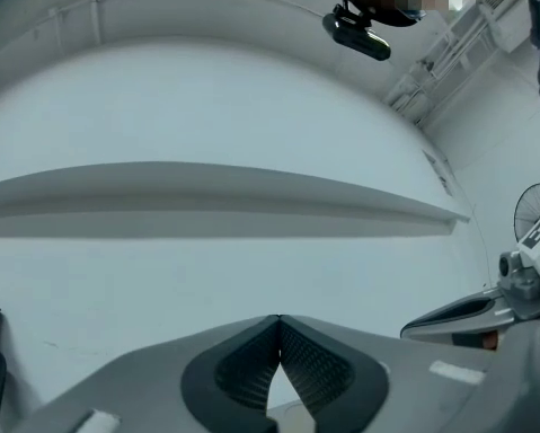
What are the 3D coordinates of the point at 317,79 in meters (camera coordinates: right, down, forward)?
(0.398, -1.253, 1.310)

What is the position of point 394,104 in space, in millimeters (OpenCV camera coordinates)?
(1603, -1561, 1759)

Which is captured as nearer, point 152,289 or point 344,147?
point 152,289

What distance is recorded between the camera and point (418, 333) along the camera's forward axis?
0.323 feet

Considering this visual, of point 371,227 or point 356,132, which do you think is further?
point 356,132

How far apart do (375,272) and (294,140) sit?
2.273ft

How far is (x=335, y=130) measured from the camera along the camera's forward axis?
2.814ft

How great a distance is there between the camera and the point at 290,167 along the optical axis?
23.28 inches

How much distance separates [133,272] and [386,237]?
1121mm

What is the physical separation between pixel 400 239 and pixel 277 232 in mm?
777

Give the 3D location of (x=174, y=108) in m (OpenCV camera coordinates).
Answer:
(-0.389, -0.441, 0.600)

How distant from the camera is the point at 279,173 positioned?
1.862 ft

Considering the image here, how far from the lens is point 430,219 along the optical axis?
1.103m

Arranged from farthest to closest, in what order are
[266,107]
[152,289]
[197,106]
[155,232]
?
[266,107]
[197,106]
[155,232]
[152,289]

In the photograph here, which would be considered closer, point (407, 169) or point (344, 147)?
point (344, 147)

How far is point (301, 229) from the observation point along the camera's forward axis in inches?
26.33

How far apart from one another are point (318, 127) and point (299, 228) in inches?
21.06

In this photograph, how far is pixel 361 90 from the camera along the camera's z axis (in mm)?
1664

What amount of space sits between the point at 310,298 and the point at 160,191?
24.15 inches

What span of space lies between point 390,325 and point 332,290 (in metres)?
0.369

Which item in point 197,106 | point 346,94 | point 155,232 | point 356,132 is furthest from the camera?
point 346,94

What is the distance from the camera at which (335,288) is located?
1.912 feet

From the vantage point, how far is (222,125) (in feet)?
2.003
